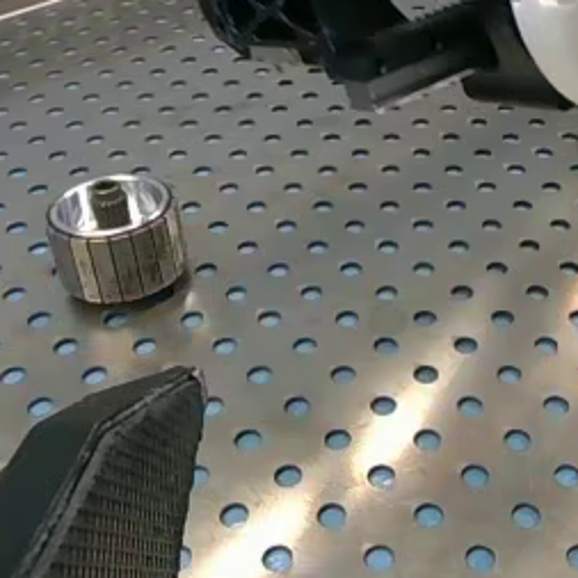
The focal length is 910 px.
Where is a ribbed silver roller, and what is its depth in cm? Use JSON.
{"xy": [115, 227], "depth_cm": 26.4}
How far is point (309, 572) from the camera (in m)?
0.20
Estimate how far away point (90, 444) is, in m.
0.08
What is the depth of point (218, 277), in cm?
27.3
